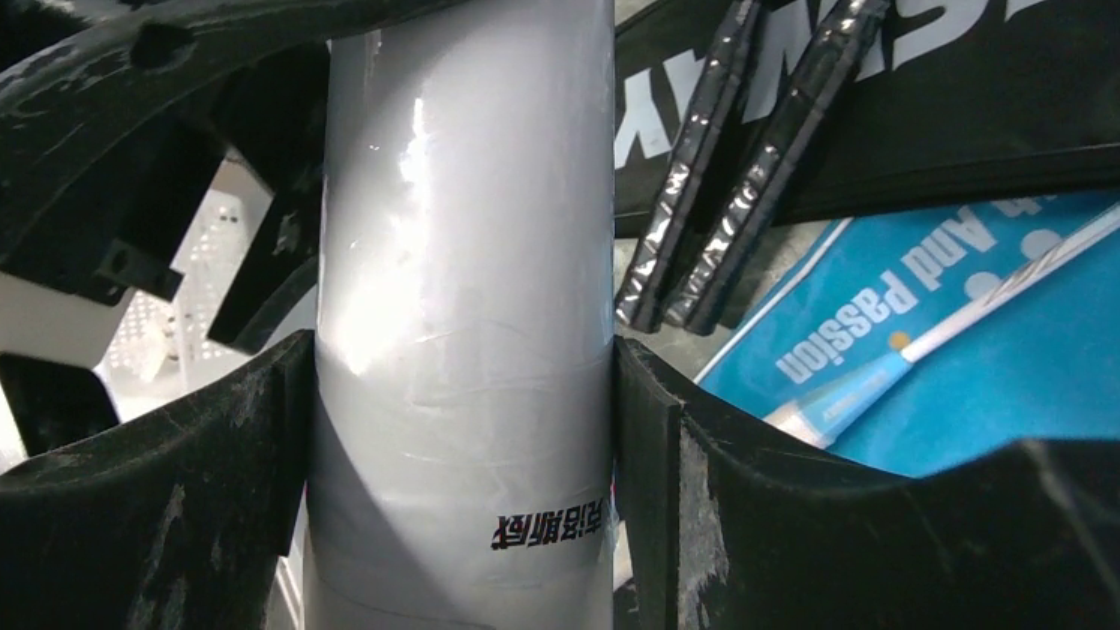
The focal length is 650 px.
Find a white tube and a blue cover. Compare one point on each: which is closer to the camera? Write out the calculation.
White tube: pixel (464, 318), depth ≈ 11.3 cm
Blue cover: pixel (1020, 381), depth ≈ 24.9 cm
Depths: 11.3 < 24.9
Answer: white tube
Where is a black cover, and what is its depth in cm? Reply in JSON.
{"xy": [985, 119], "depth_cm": 24.4}
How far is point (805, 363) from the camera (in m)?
0.307
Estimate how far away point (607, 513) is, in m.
0.128
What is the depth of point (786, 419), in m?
0.292
